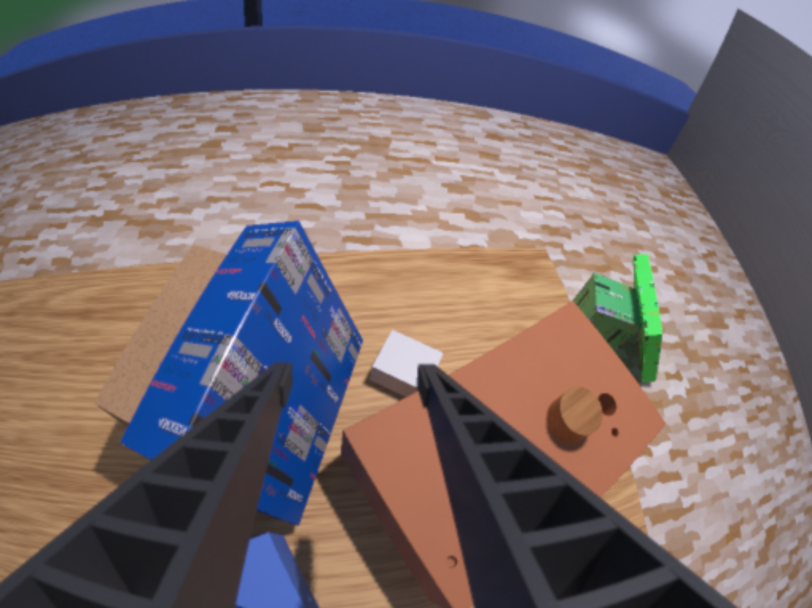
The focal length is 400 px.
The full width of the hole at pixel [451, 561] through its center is 7 mm.
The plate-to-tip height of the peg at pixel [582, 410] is 18 mm.
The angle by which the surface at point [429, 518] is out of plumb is 90 deg.
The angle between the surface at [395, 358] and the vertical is 90 deg.
